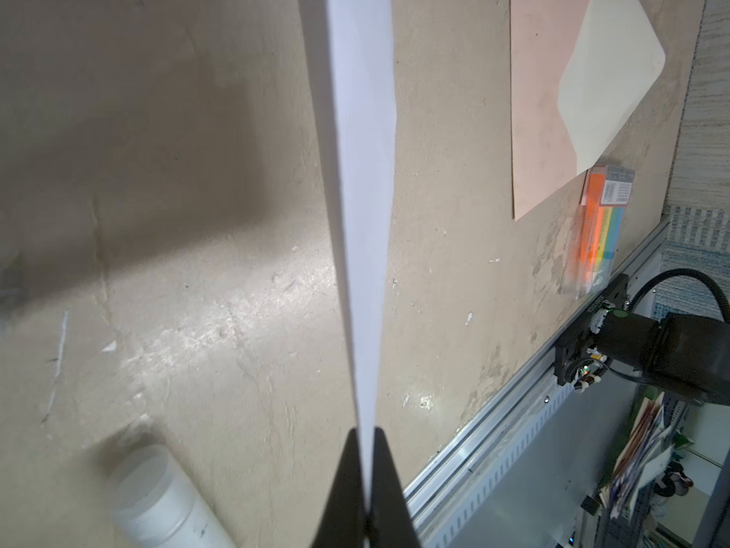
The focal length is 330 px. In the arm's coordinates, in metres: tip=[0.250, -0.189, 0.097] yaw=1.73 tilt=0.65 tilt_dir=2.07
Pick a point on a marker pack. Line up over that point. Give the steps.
Marker pack: pixel (600, 229)
Spot straight below the gripper: (259, 330)
Gap right in the picture ~ 0.372 m
Gap up in the picture ~ 0.007 m
Picture right, in the arm's axes = (cos(yaw), sin(yaw)) = (cos(1.73), sin(1.73)) = (-0.159, 0.987)
Picture up, in the arm's axes = (-sin(yaw), cos(yaw)) = (-0.987, -0.159)
Move = gap right * picture right + gap up * picture up = 0.372 * (-0.159, 0.987) + 0.007 * (-0.987, -0.159) = (-0.066, 0.366) m
New position = tip + move = (0.250, -0.189) + (-0.066, 0.366) = (0.184, 0.177) m
Length of the move = sqrt((-0.066)**2 + 0.366**2) = 0.372 m
Lined up already (within 0.02 m)? 0.372 >= 0.02, so no
